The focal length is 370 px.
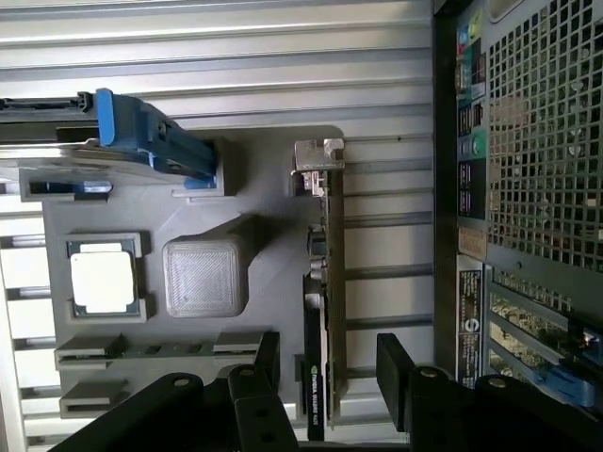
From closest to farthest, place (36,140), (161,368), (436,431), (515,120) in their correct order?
(436,431) → (36,140) → (515,120) → (161,368)

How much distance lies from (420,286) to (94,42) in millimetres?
299

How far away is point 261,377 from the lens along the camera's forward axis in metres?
0.10

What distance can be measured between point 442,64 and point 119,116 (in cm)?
21.9

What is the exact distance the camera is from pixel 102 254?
258 mm

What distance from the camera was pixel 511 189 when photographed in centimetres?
19.3

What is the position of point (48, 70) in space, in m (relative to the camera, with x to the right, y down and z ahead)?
(-0.182, -0.116, 0.264)

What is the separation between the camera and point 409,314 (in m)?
0.28

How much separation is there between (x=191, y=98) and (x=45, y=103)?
0.16 meters

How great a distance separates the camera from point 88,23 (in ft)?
0.86

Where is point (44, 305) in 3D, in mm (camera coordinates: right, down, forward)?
(-195, 57, 279)

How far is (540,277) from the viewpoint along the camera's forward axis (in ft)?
0.57

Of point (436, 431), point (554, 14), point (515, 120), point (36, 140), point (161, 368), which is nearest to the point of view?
point (436, 431)

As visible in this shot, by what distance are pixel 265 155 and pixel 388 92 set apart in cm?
10.0

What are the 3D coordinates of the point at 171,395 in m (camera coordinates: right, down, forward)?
(-0.032, 0.040, 0.090)

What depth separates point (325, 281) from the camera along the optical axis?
7.78 inches

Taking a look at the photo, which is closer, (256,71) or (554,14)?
(554,14)

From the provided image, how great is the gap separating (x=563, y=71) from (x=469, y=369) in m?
0.20

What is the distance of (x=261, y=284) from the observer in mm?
275

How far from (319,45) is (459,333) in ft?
0.76

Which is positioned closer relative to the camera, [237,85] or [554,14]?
[554,14]

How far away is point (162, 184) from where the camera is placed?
10.42 inches
